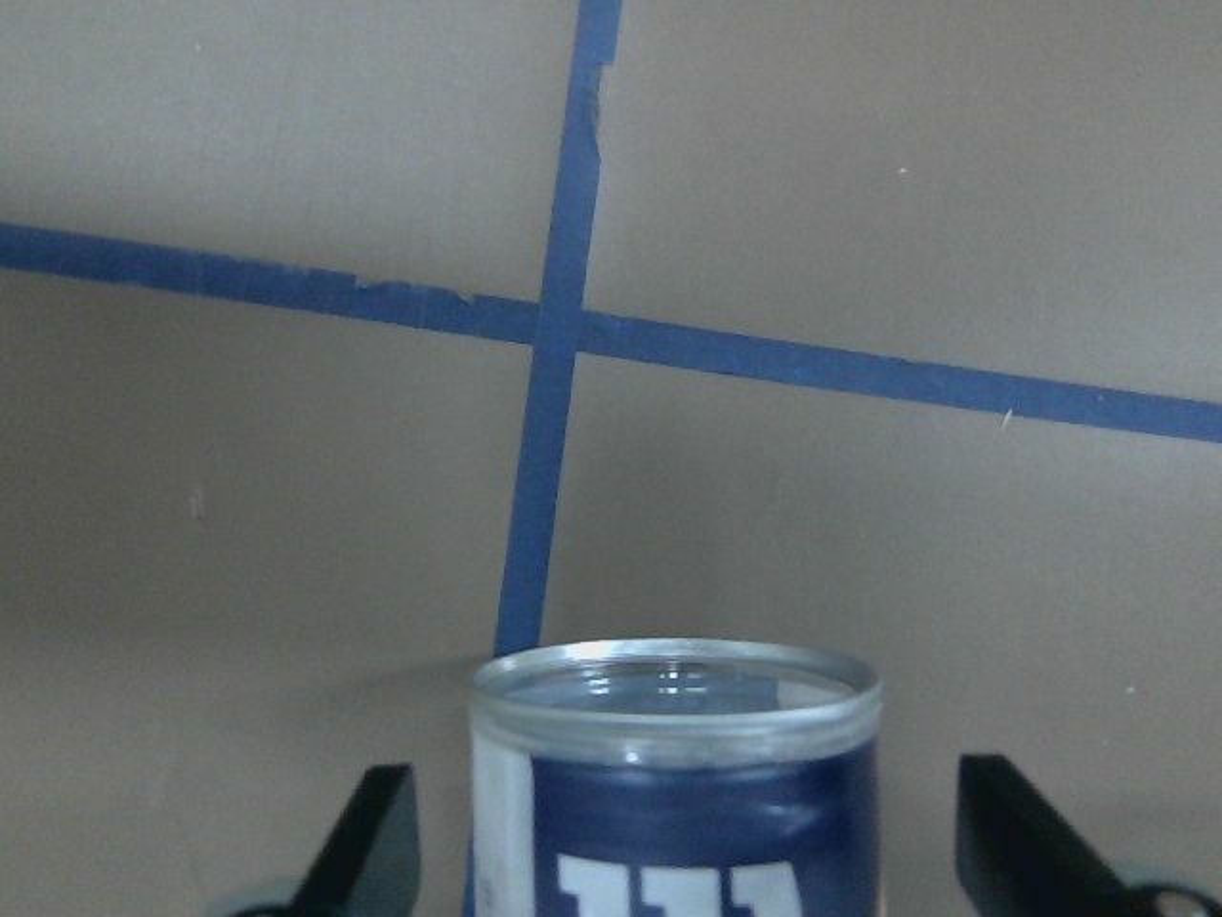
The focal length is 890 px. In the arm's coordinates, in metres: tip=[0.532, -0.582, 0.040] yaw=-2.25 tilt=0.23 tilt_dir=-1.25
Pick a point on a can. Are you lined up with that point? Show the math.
Can: pixel (715, 826)
Going straight down, the gripper lands at: (647, 733)
Gap right in the image: about 0.012 m
Gap up in the image: about -0.016 m
Image right, in the arm's axes = (cos(yaw), sin(yaw)) = (cos(-2.25), sin(-2.25)) = (-0.628, -0.778)
Image up, in the arm's axes = (-sin(yaw), cos(yaw)) = (0.778, -0.628)
Move = gap right * image right + gap up * image up = 0.012 * (-0.628, -0.778) + (-0.016) * (0.778, -0.628) = (-0.020, 0.001) m
Target = tip + move = (0.532, -0.582) + (-0.020, 0.001) = (0.512, -0.581) m
Distance to move = sqrt((-0.020)^2 + 0.001^2) = 0.02002 m
Lined up (within 0.02 m)? 0.02002 >= 0.02, so no
